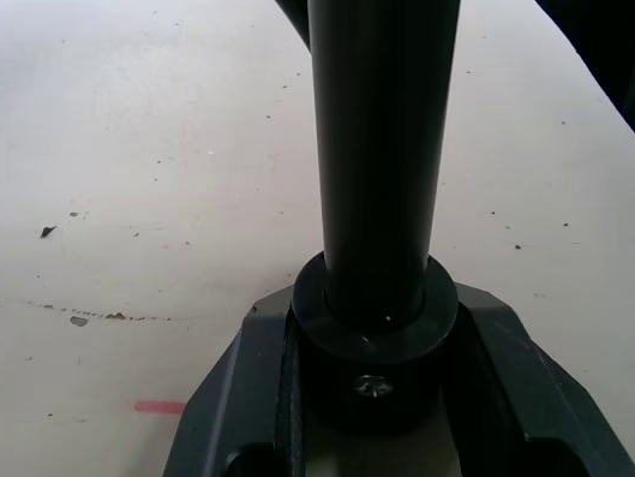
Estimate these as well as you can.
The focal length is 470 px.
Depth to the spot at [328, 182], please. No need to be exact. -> Around 7 centimeters.
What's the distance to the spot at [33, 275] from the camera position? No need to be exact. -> Around 11 centimeters.
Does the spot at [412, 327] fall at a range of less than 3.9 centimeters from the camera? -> No.
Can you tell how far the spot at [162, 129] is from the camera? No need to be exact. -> Around 16 centimeters.
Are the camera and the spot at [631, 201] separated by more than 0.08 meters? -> Yes.
